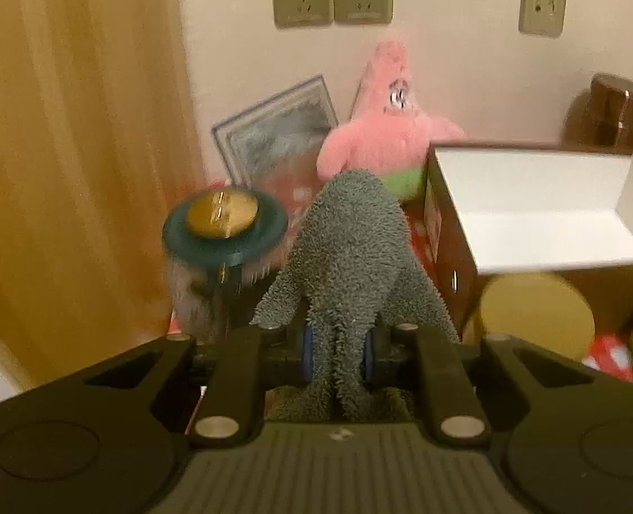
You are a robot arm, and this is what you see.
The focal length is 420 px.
nearer item, the spot at pixel (93, 43) vs the spot at pixel (604, 95) - the spot at pixel (93, 43)
the spot at pixel (180, 86) to the spot at pixel (93, 43) straight line - 25.9 cm
the spot at pixel (180, 86) z distance from camera - 53.0 cm
the spot at pixel (507, 311) vs the spot at pixel (131, 258) closest - the spot at pixel (507, 311)
sensor-to-spot at pixel (438, 136) distance - 54.6 cm
the spot at pixel (508, 18) distance from viewpoint - 52.6 cm
point-to-point distance the spot at pixel (604, 95)–the spot at pixel (438, 136) - 30.2 cm
